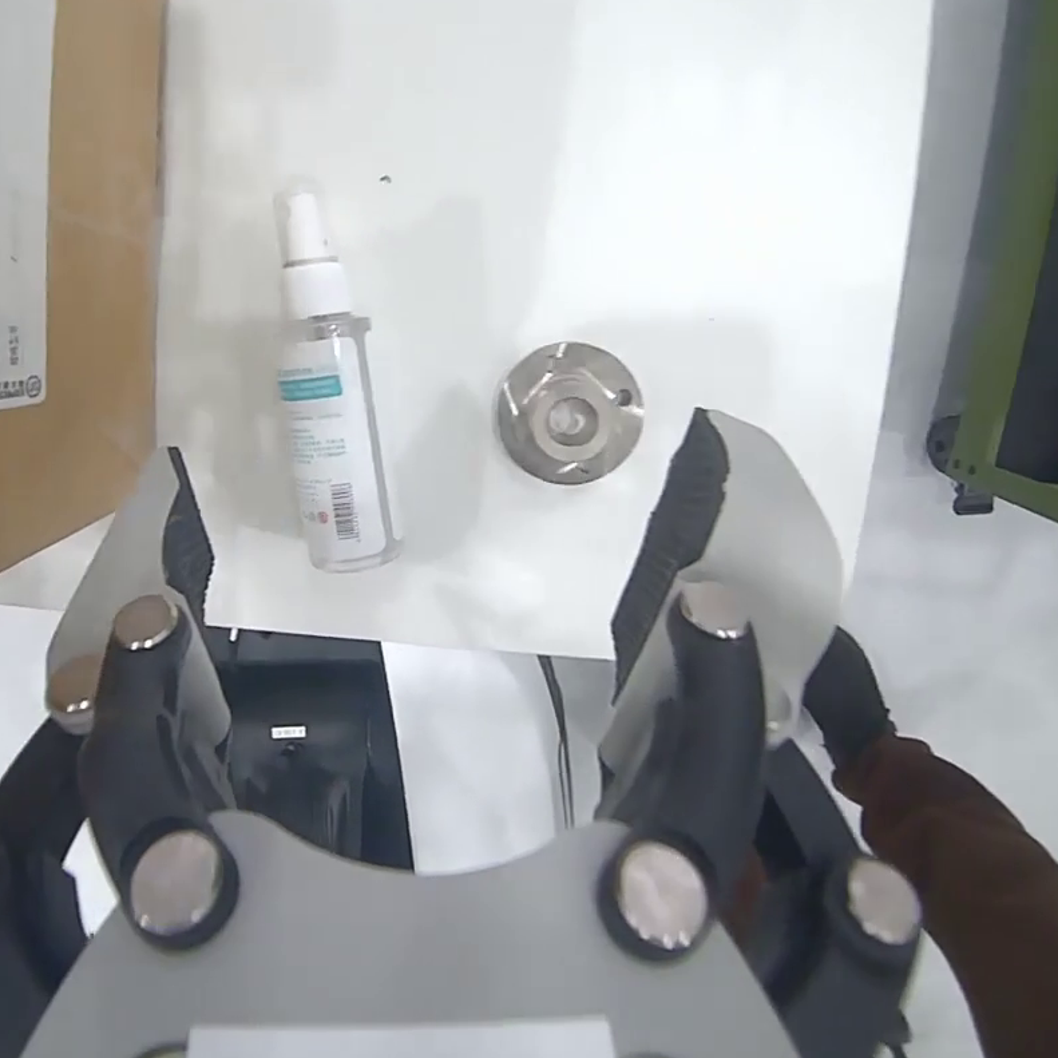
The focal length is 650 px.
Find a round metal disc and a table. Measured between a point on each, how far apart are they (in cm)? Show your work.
Round metal disc: at (569, 413), depth: about 24.0 cm
Table: at (605, 36), depth: about 22.3 cm
Gap in the image plane: about 13.5 cm
Depth gap = 24.0 - 22.3 = 1.7 cm
Total distance = sqrt(gap in the image plane^2 + depth gap^2) = sqrt(13.5^2 + 1.7^2) = 13.6 cm
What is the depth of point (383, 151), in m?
0.245
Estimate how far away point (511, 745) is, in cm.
72.6
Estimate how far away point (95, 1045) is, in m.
0.049
